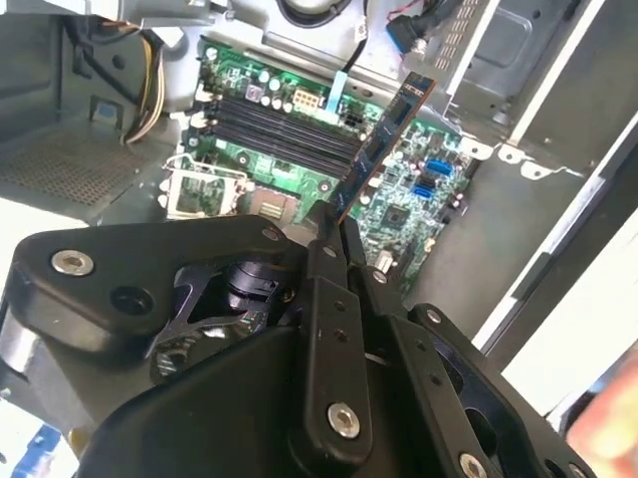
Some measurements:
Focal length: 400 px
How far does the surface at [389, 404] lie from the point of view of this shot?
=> 7.9 cm
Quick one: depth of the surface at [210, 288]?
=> 10.2 cm
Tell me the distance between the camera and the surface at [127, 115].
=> 33.6 cm
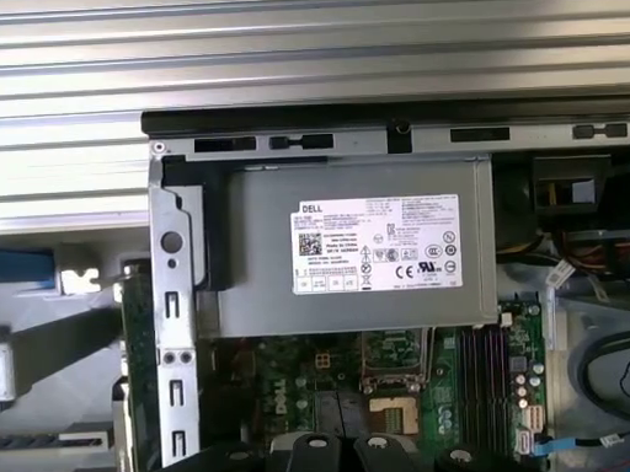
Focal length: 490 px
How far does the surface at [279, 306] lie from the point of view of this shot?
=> 22.2 cm
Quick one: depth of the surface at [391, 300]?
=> 22.4 cm
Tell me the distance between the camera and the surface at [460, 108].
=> 21.8 cm
